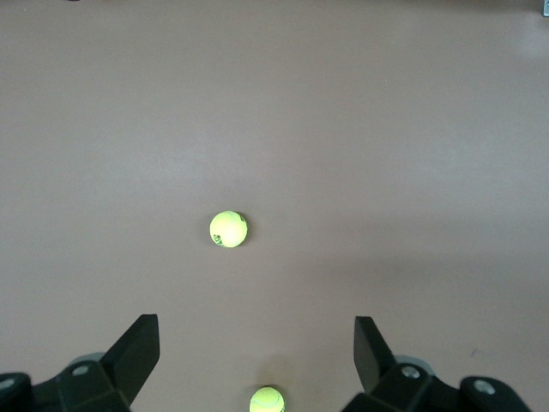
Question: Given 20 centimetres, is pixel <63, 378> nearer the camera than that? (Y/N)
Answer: Y.

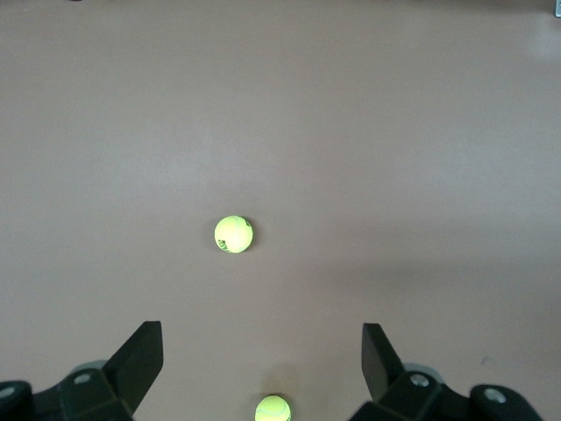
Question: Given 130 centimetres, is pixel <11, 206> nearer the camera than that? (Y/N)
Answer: Y.

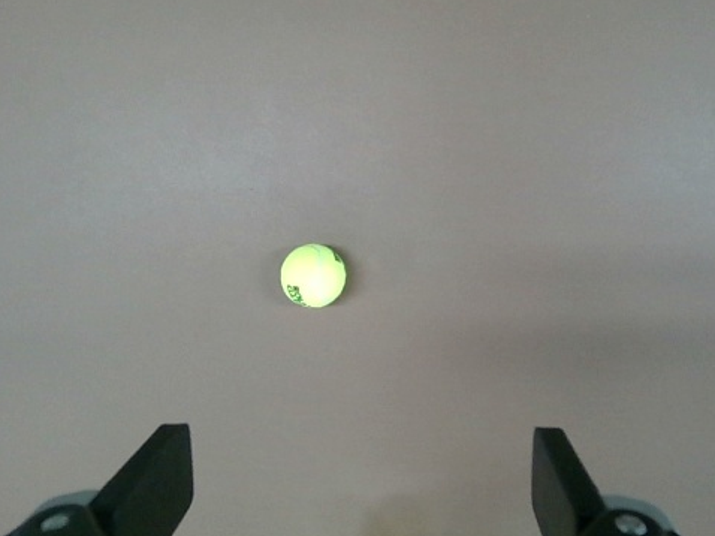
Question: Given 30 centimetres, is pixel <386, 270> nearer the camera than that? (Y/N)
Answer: N.

